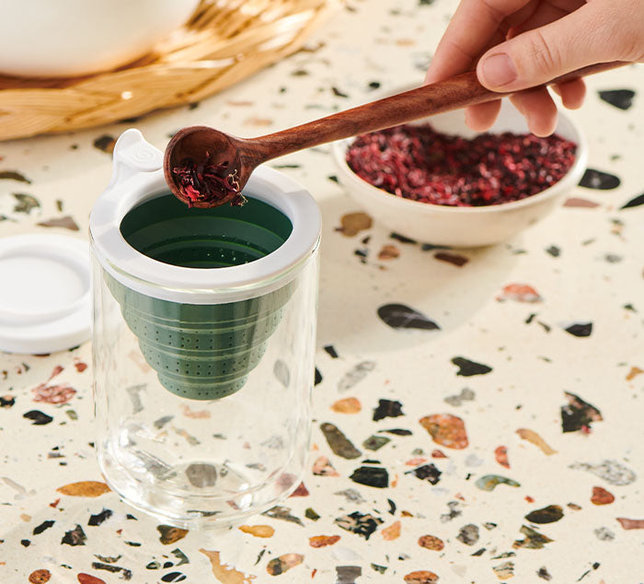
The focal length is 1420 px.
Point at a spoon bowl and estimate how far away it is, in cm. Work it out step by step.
Pixel: (204, 151)
Opposite edges: (164, 156), (254, 166)
Size in the image = √((254 - 164)² + (166 - 156)²) = 91 px
True size ≈ 3.1 cm
Distance = focal length · true size / size in the image = 1420 · 3.1 / 91 = 48.4 cm
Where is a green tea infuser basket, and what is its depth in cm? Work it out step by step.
Pixel: (199, 270)
Opposite edges: (129, 130), (250, 371)
Size in the image = √((250 - 129)² + (371 - 130)²) = 270 px
True size ≈ 9.5 cm
Distance = focal length · true size / size in the image = 1420 · 9.5 / 270 = 50.0 cm
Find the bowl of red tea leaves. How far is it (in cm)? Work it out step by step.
Pixel: (462, 176)
Opposite edges: (340, 181), (583, 169)
Size in the image = √((583 - 340)² + (181 - 169)²) = 243 px
True size ≈ 11.5 cm
Distance = focal length · true size / size in the image = 1420 · 11.5 / 243 = 67.2 cm
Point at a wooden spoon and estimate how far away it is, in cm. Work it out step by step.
Pixel: (325, 132)
Opposite edges: (163, 169), (619, 62)
Size in the image = √((619 - 163)² + (169 - 62)²) = 468 px
True size ≈ 16.9 cm
Distance = focal length · true size / size in the image = 1420 · 16.9 / 468 = 51.3 cm
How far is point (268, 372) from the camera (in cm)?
55.4
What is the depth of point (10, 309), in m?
0.602
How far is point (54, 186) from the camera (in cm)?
70.0
